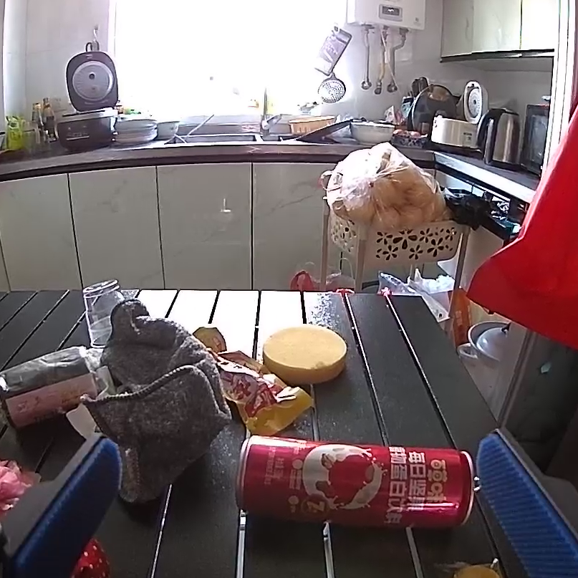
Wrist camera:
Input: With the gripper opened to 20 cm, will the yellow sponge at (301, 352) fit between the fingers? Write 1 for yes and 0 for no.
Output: 1
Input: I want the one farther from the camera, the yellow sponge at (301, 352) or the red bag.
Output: The red bag.
